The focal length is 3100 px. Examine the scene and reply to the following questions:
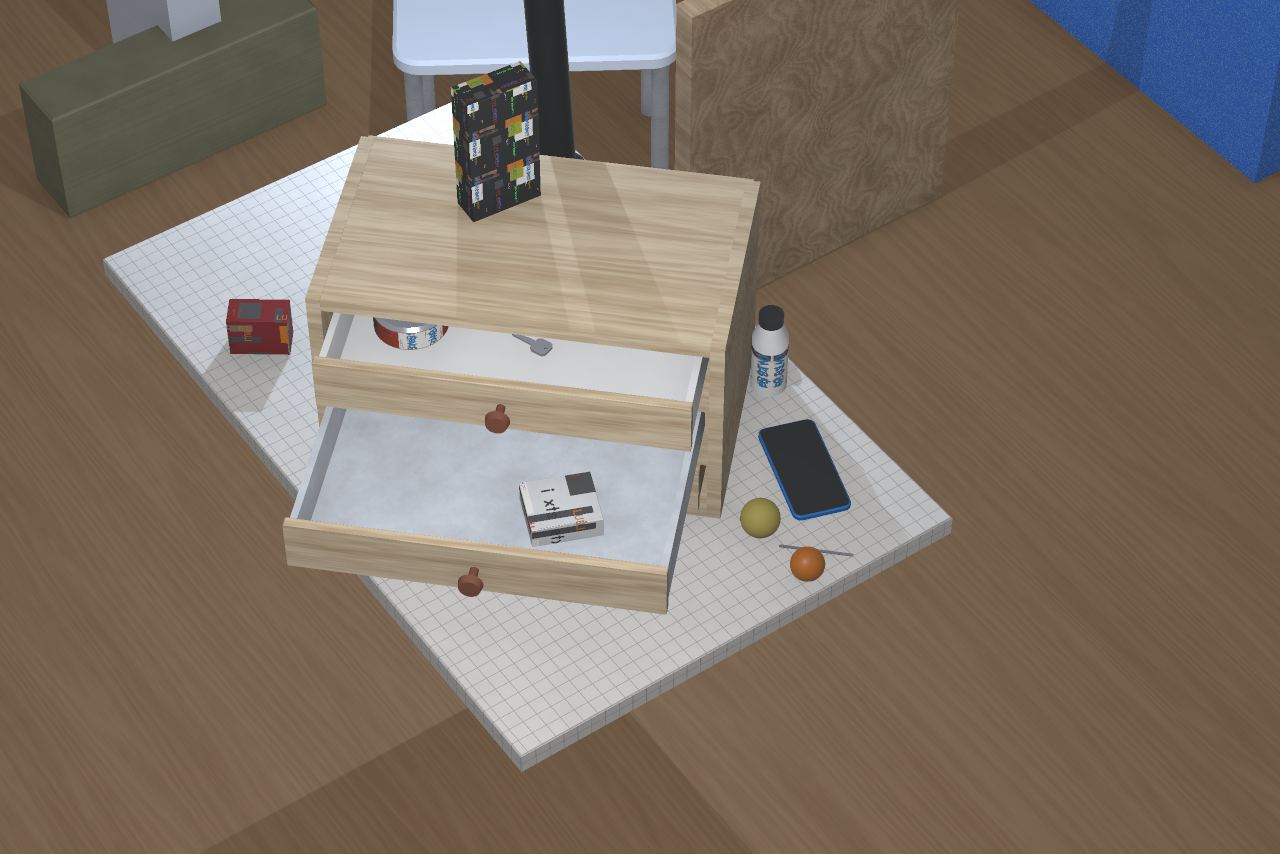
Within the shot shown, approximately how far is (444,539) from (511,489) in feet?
0.524

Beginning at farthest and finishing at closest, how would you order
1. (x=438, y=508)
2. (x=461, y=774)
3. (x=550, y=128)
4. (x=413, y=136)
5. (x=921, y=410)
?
(x=921, y=410) > (x=461, y=774) > (x=413, y=136) > (x=550, y=128) > (x=438, y=508)

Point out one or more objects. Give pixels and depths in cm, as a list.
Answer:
- phone (804, 469): 359.5 cm

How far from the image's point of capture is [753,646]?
14.886ft

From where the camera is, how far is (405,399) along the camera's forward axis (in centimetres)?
338.0

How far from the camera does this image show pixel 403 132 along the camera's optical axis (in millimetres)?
4006

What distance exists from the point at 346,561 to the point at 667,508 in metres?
0.360

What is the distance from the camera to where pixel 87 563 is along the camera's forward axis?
464.6 centimetres

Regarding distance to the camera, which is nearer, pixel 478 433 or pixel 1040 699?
pixel 478 433

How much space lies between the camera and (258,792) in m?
4.358

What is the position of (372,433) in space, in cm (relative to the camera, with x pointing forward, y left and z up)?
(350.0, 30.2, -0.7)

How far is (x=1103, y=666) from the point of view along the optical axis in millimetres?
4512

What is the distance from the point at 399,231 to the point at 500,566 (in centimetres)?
42.2

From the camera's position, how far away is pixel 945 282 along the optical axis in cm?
505.5

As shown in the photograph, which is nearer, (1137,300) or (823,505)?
(823,505)

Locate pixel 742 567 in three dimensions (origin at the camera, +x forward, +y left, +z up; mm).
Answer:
(3504, -116, -159)

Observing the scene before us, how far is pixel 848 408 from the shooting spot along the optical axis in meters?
4.863

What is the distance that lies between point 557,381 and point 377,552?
0.286 m
